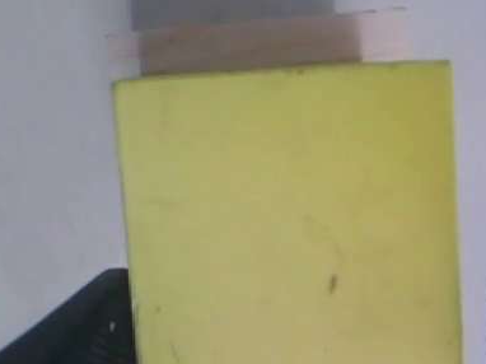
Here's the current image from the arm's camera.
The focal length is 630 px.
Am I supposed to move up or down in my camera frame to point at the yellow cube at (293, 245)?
up
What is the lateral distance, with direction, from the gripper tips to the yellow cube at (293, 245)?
left: 0.5 centimetres
